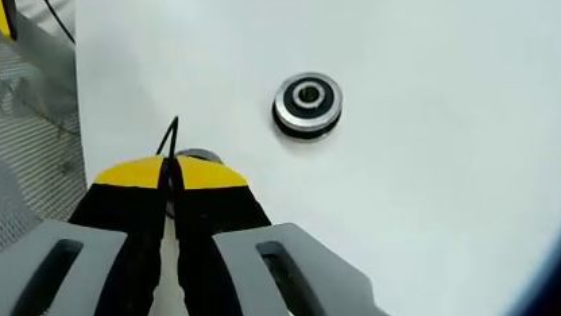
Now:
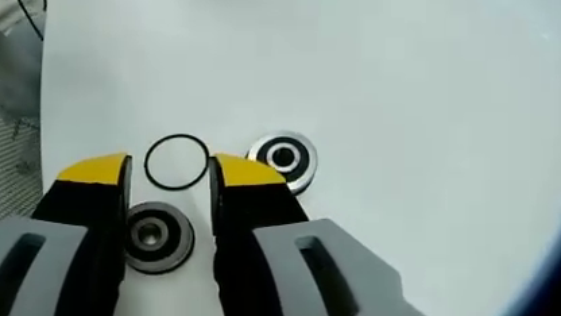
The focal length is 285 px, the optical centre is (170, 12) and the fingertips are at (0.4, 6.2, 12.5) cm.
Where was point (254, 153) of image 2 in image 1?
[280, 97]
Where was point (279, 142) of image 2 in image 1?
[304, 81]
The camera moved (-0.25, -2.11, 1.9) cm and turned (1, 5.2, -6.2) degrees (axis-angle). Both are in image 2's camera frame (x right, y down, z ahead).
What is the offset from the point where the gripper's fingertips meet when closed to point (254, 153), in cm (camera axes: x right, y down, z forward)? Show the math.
Match in image 1: (280, 97)
Lens distortion: too large to triangulate
Depth ≈ 14.6 cm
Right of the camera ≈ 4.8 cm
Down from the camera ≈ 8.1 cm
Offset = (right, down, depth) - fingertips = (4.8, 8.1, 14.6) - (0.4, 6.2, 12.5) = (4.4, 1.9, 2.1) cm
Between the fingers? no
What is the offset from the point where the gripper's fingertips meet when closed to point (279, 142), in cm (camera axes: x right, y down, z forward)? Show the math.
Match in image 1: (304, 81)
Lens distortion: too large to triangulate
Depth ≈ 14.6 cm
Right of the camera ≈ 6.4 cm
Down from the camera ≈ 7.6 cm
Offset = (right, down, depth) - fingertips = (6.4, 7.6, 14.6) - (0.4, 6.2, 12.5) = (6.0, 1.4, 2.1) cm
Between the fingers? no
